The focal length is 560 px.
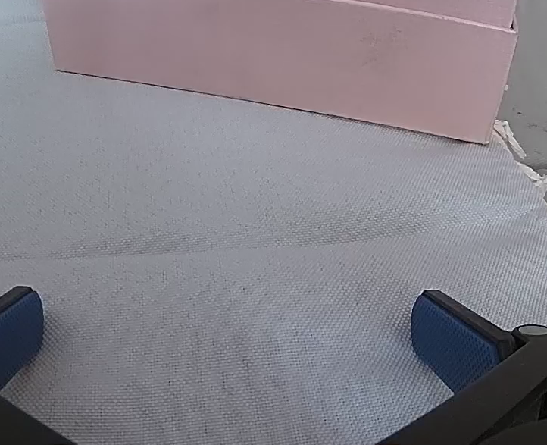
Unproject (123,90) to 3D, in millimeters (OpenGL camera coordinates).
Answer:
(-65, 57, -234)

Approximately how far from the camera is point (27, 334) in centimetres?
12.2

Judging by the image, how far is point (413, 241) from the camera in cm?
17.8

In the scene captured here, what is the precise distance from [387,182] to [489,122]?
0.051 metres

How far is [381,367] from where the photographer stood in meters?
0.145

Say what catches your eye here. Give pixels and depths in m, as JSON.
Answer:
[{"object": "open pink box", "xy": [279, 45], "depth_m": 0.208}]

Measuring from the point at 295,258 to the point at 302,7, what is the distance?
0.092 m

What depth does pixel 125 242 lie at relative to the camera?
17.1 centimetres

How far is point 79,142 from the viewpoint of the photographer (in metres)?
0.206

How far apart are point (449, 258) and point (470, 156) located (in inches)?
2.23

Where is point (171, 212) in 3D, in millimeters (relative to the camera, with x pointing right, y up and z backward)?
(-33, 3, -182)

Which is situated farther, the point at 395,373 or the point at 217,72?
the point at 217,72

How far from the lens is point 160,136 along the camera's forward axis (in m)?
0.211

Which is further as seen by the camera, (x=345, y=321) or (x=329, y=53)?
(x=329, y=53)

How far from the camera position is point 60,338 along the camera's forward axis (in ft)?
0.473

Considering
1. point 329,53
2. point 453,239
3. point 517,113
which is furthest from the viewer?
point 517,113

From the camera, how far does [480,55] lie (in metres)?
0.190

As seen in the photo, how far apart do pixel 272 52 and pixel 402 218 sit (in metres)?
0.082
